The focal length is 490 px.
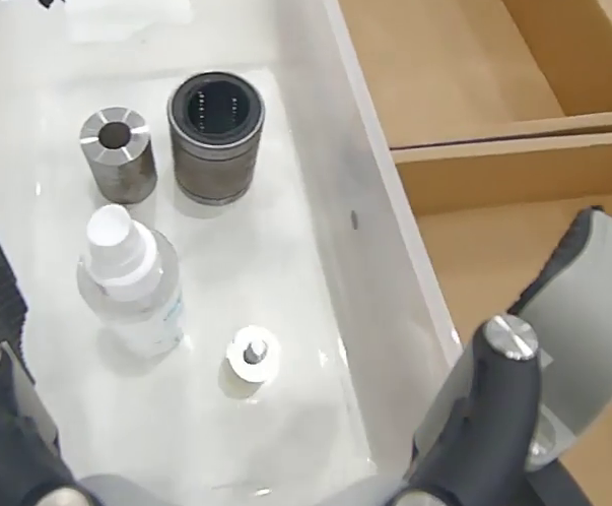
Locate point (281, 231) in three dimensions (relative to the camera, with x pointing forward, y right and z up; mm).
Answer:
(308, -18, 13)

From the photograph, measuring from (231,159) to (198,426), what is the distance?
0.142 m

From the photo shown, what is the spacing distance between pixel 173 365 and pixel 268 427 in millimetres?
61

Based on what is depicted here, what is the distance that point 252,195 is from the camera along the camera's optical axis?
31.2cm

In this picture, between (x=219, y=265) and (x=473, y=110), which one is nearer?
(x=219, y=265)

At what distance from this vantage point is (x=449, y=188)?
0.979 ft

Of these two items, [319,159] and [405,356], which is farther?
[319,159]

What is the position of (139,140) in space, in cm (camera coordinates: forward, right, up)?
(25.7, -9.3, 6.1)

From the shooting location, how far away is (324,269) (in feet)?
0.994

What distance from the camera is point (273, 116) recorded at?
335 millimetres

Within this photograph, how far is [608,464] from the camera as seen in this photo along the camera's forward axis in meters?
0.291

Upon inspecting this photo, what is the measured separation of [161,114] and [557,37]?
30.8 cm

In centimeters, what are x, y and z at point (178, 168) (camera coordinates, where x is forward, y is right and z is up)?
(27.7, -7.7, 4.8)

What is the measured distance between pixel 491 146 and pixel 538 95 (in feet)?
0.480

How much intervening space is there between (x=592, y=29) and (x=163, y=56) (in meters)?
0.307

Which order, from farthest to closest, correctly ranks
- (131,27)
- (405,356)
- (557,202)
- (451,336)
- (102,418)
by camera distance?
(557,202) > (131,27) > (102,418) > (405,356) > (451,336)

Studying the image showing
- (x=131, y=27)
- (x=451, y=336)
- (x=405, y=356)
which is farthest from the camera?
(x=131, y=27)

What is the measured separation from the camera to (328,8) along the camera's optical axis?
251mm

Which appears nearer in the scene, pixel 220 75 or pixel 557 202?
pixel 220 75

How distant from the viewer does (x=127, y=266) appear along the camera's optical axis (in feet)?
0.537

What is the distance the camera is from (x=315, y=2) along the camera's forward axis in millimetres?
267

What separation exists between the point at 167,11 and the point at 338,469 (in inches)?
11.13

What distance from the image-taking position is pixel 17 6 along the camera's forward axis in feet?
0.815
